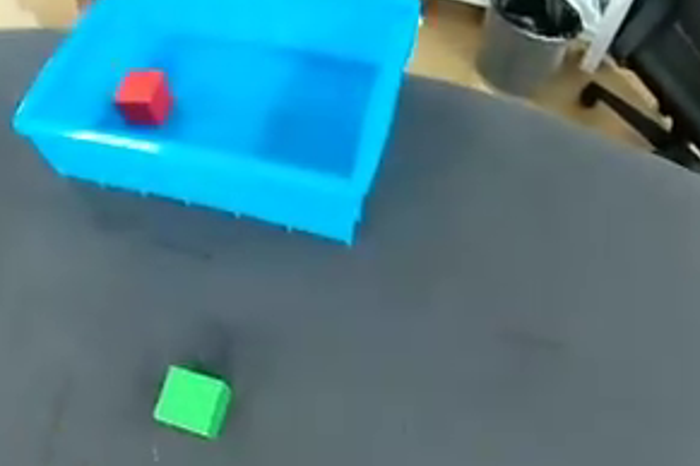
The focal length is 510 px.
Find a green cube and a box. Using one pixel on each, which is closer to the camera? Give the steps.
Green cube: pixel (196, 402), depth ≈ 24.9 cm
Box: pixel (210, 190), depth ≈ 28.8 cm
Compare the depths: 24.9 < 28.8
Closer to the camera: green cube
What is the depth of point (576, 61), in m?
1.24
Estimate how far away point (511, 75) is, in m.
1.13
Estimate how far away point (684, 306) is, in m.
0.29
